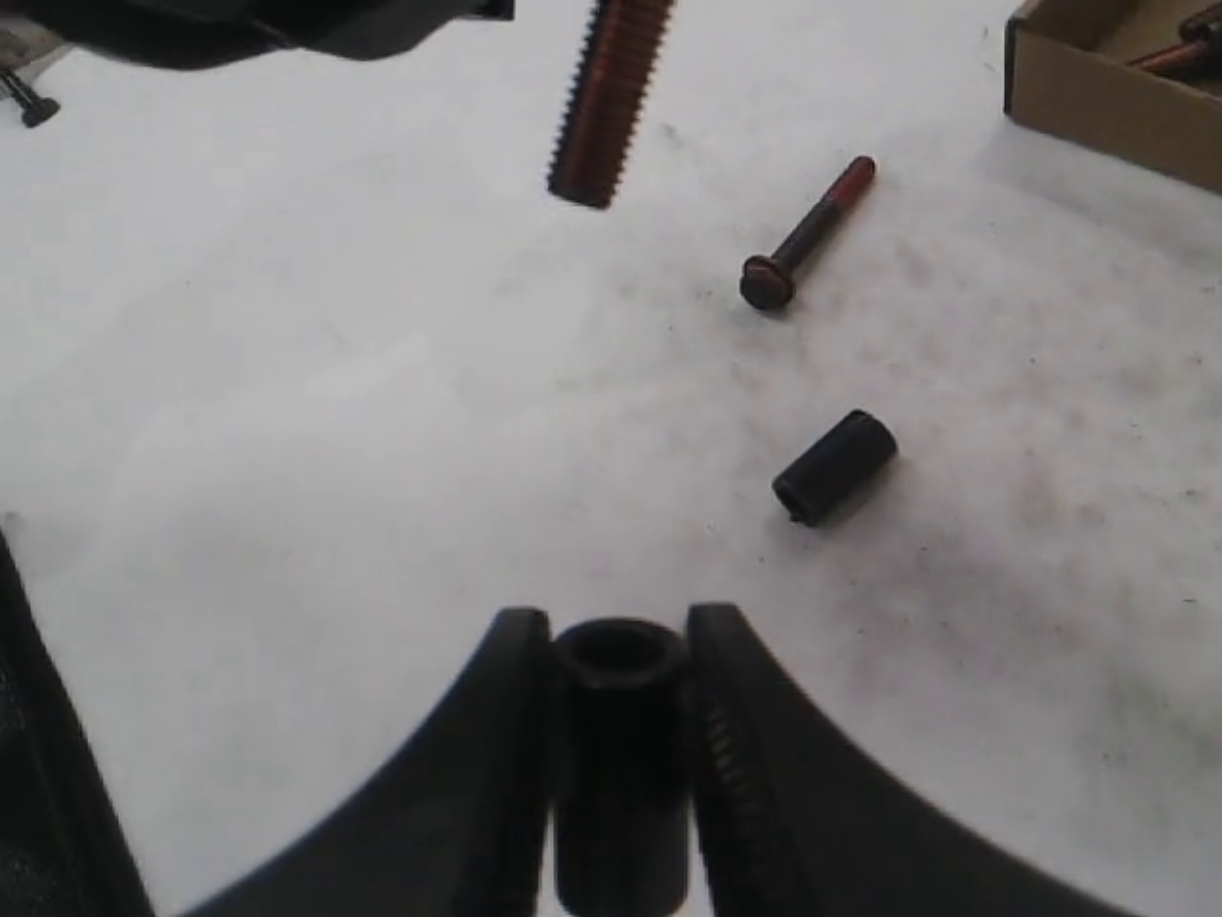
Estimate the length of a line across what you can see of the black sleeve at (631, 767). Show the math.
Physical size ≈ 1.4 cm
Edges: (562, 767), (686, 767)
Size in pixels = 686 − 562 = 124 px
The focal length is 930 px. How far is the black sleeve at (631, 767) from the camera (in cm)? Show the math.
Depth = focal length × physical size ÷ size in pixels = 930 × 1.4 ÷ 124 = 10.5 cm
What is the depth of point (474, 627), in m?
0.29
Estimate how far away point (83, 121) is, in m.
0.55
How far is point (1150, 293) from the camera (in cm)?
29.1
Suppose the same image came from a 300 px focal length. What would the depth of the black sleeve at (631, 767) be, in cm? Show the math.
Depth = focal length × physical size ÷ size in pixels = 300 × 1.4 ÷ 124 = 3.4 cm
